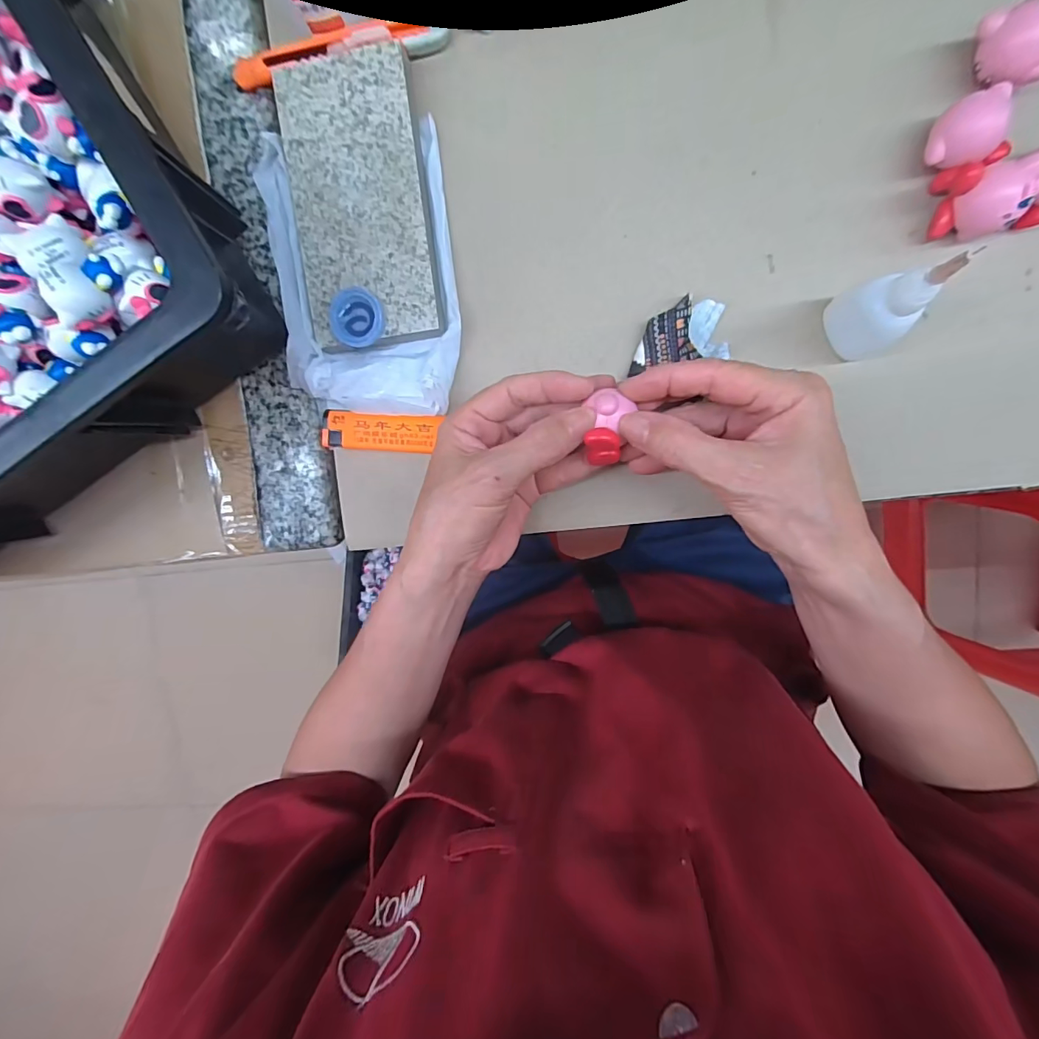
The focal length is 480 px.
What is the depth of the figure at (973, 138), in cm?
23.0
